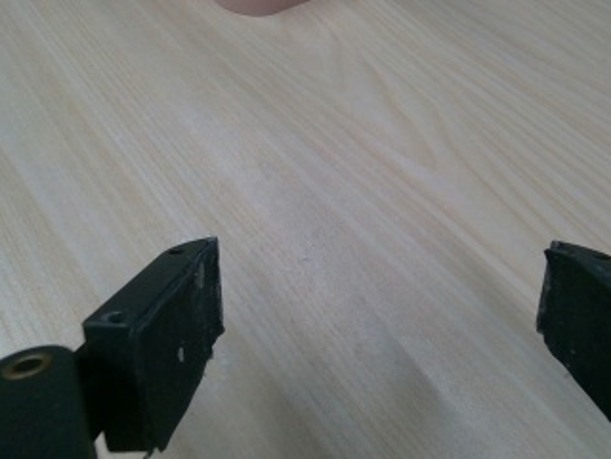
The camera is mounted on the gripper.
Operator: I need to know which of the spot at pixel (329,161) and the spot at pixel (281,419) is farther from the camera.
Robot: The spot at pixel (329,161).
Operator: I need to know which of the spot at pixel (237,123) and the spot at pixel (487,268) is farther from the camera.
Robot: The spot at pixel (237,123).
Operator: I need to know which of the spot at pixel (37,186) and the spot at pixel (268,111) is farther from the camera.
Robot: The spot at pixel (268,111).
